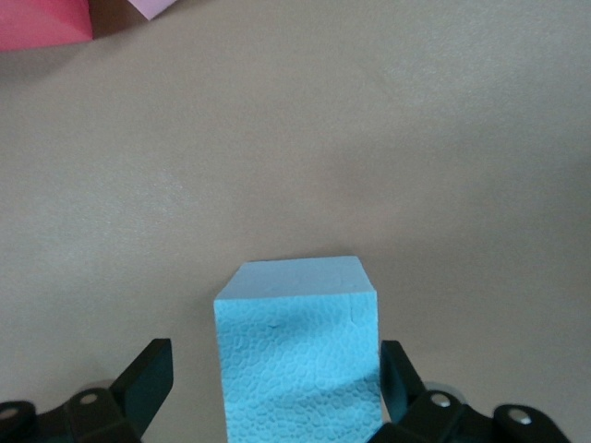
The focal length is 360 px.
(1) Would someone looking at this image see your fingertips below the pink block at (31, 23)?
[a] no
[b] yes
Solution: [b]
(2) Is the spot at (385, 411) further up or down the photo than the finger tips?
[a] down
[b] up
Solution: [a]
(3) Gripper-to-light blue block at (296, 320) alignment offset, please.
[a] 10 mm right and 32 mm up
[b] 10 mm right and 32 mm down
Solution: [a]
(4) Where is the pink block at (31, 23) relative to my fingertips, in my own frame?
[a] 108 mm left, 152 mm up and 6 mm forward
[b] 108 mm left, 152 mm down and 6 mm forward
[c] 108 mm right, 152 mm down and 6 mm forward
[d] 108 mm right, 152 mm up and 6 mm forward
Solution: [a]
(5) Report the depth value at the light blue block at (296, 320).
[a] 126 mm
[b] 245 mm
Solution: [a]
